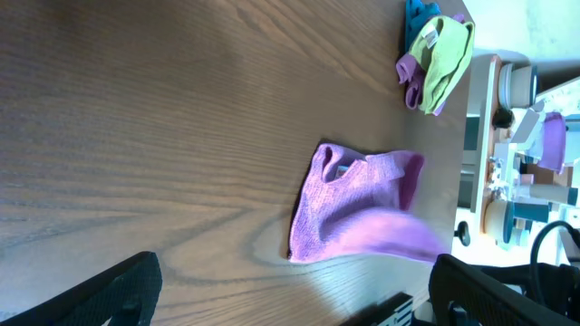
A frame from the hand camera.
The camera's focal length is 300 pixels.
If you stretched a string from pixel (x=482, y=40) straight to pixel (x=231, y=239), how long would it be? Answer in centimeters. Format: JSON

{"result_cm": 118.8}

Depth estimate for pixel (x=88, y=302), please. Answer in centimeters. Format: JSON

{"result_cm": 6.4}

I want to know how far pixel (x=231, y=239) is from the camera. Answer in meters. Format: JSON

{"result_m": 0.293}

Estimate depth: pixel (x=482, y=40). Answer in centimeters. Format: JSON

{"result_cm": 105.4}

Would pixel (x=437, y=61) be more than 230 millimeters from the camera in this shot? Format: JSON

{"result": true}

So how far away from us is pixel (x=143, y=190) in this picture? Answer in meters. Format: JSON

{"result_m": 0.226}

